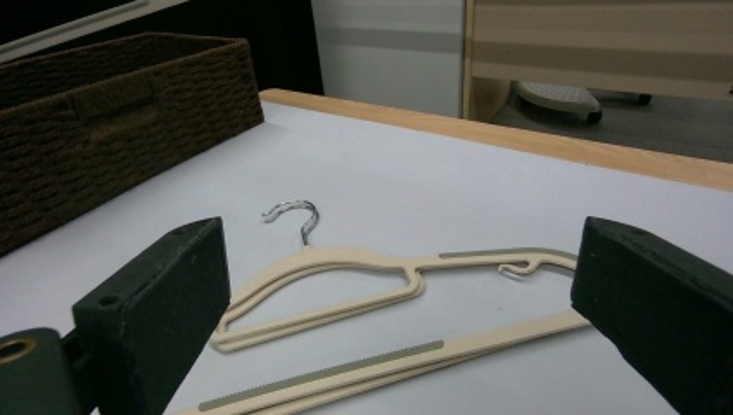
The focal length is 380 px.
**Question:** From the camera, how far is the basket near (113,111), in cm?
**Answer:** I'd estimate 40.3cm.

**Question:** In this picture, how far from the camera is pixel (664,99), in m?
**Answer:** It's roughly 1.826m from the lens.

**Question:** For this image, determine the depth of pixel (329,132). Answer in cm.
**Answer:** Close to 51.6cm.

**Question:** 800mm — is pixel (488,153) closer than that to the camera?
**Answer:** Yes

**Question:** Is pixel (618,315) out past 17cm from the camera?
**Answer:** No

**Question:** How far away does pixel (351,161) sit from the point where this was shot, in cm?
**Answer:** About 44.5cm.

